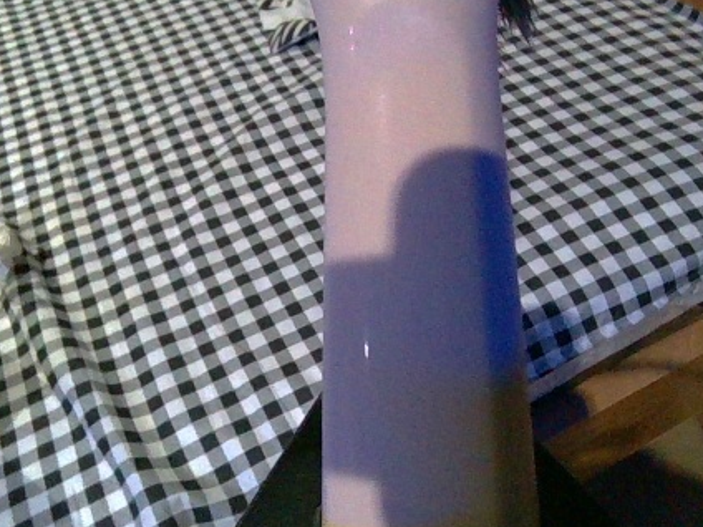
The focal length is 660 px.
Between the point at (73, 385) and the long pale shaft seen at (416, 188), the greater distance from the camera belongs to the point at (73, 385).
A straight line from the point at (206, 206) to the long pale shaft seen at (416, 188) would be 45.2 centimetres long.
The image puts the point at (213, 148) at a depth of 55.5 centimetres.
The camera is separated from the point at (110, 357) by 43.3 centimetres.
